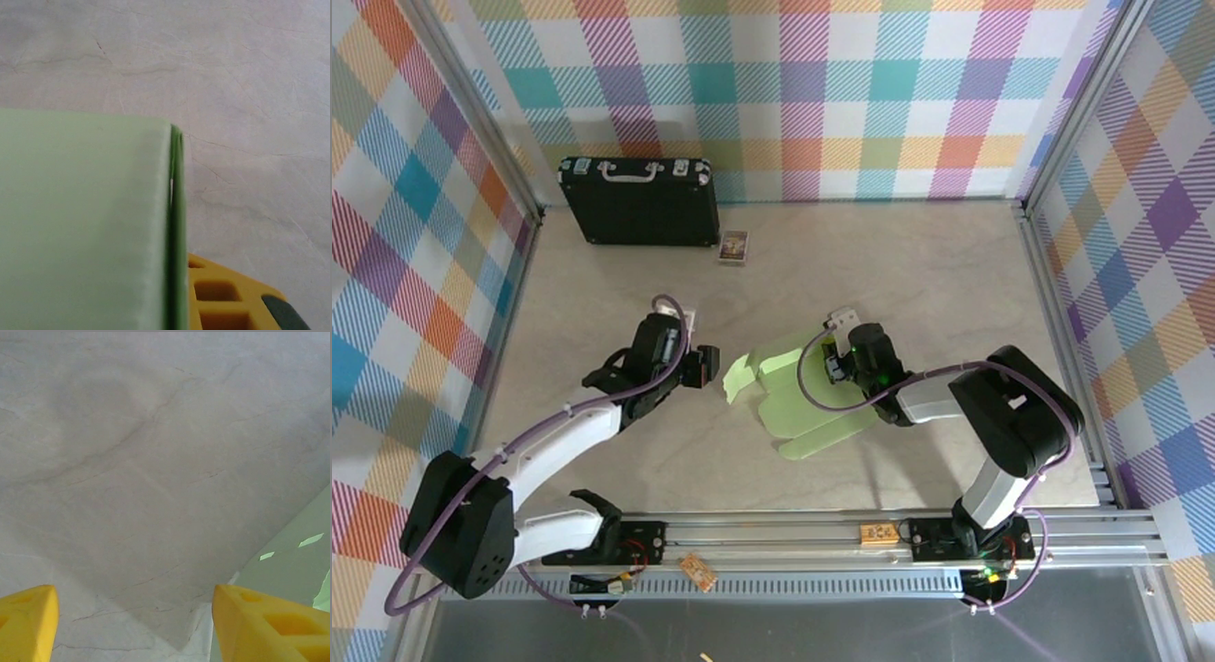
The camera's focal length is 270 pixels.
(1) how far left-right is the green card seen at (x=301, y=558) relative to the hand
Solution: right: 3.4 inches
(2) How far does the arm still need to advance before the fingertips are even with the green card seen at (x=301, y=558)?
Solution: 1.7 inches
